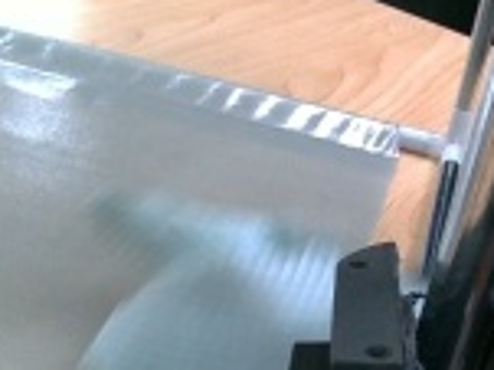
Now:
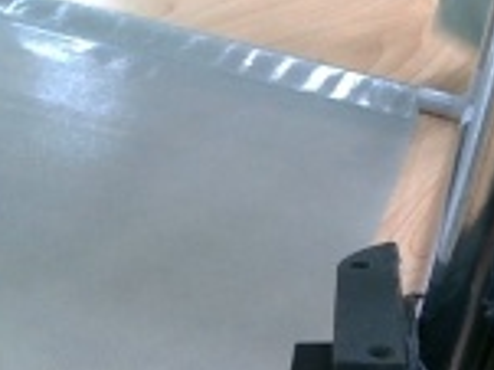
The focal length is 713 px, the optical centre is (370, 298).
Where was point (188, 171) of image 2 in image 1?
[172, 208]
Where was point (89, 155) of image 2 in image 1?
[75, 191]
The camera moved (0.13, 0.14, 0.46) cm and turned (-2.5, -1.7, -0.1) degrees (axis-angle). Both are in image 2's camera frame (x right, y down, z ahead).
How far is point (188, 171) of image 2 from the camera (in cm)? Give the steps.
In image 1: (172, 208)
Lens distortion: small
With the camera's turn undone = (172, 208) rotated by (2.5, 1.7, 0.1) degrees = (194, 177)
Parallax in x = 194 - 188 = 6 px, too small to triangulate
Estimated depth ~ 27.0 cm
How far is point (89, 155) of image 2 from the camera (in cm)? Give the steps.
In image 1: (75, 191)
Lens distortion: small
With the camera's turn undone = (75, 191) rotated by (2.5, 1.7, 0.1) degrees = (98, 160)
Parallax in x = 98 - 89 = 9 px, too small to triangulate
Estimated depth ~ 26.8 cm
